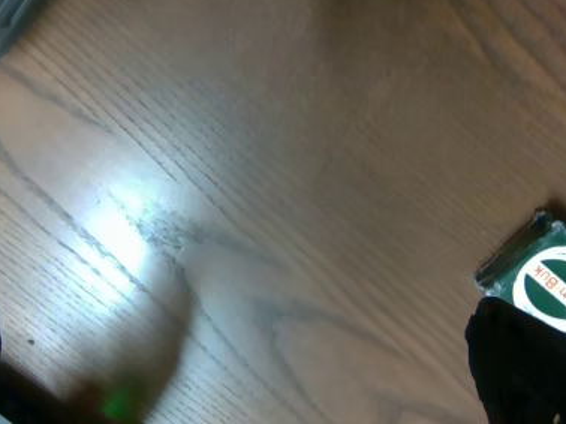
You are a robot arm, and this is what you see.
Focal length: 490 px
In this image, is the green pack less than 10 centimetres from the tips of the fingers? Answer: no
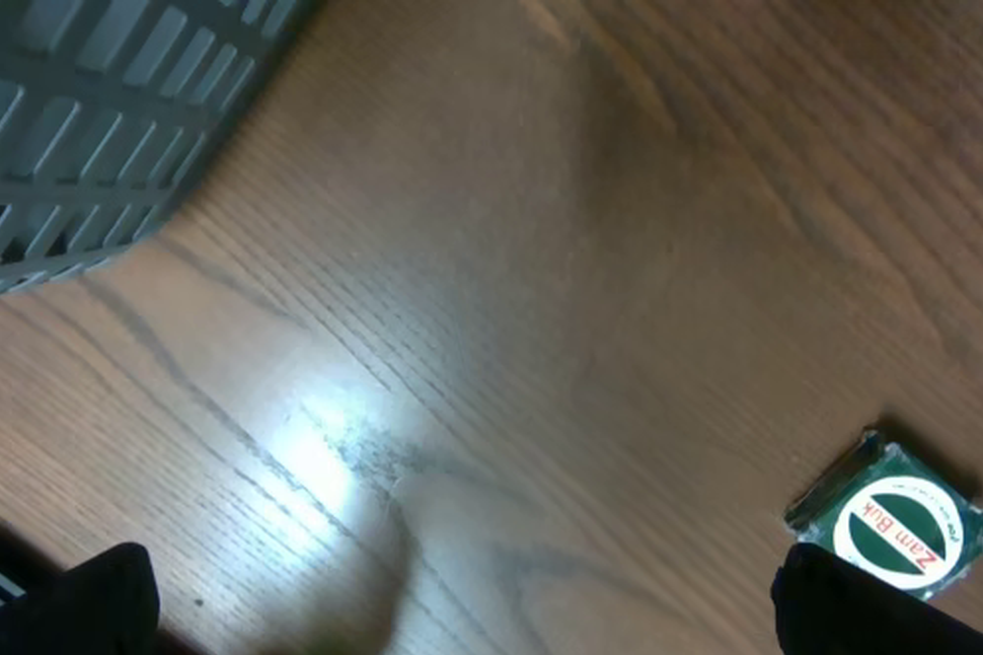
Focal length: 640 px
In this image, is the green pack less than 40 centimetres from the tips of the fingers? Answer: yes
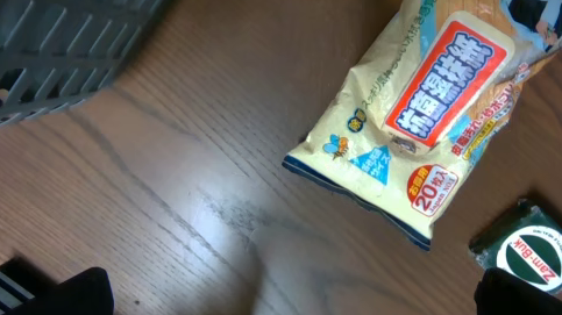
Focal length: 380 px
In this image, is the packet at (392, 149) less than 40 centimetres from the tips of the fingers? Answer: yes
